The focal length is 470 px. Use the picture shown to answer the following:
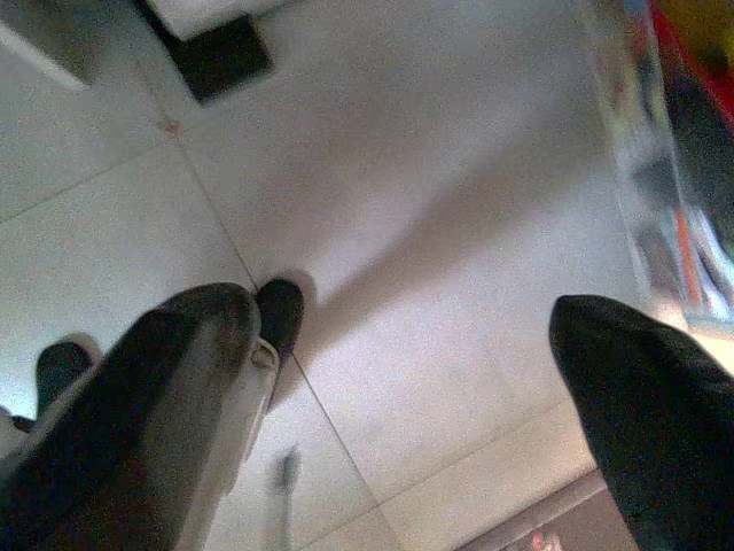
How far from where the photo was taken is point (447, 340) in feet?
2.208

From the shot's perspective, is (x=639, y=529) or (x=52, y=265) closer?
(x=639, y=529)

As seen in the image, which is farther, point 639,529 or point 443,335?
point 443,335

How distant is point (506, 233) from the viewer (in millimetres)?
669

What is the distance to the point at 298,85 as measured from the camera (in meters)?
0.629

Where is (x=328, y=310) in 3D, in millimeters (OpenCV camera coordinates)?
(-52, 57, 657)

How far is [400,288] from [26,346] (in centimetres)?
50.3

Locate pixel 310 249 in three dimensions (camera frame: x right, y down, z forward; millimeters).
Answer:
(-76, -28, 646)

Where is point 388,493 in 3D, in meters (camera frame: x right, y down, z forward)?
(0.034, 0.325, 0.678)

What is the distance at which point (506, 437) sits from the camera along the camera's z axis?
0.688 metres

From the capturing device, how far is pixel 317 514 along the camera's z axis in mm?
672

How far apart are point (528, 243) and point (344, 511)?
470 millimetres

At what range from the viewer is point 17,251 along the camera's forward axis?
609mm

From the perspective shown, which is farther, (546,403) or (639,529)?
(546,403)

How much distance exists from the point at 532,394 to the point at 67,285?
2.181ft

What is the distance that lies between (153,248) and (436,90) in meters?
0.443

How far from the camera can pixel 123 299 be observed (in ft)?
2.033

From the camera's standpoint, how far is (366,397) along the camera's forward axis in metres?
0.669

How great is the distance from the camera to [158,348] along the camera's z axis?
2.67 inches

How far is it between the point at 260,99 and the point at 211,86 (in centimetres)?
6.6

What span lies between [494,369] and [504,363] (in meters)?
0.016
